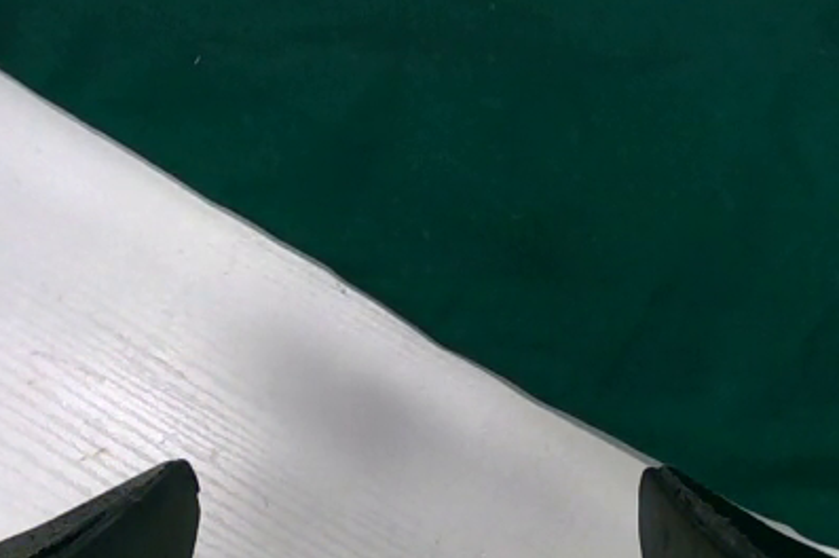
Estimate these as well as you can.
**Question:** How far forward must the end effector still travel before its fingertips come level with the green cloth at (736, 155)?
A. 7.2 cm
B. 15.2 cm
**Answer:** B.

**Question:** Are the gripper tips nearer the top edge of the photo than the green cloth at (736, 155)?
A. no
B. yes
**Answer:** A.

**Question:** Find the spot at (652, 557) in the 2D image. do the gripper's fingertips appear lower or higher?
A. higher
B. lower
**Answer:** A.

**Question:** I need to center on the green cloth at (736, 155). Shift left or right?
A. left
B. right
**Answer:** B.

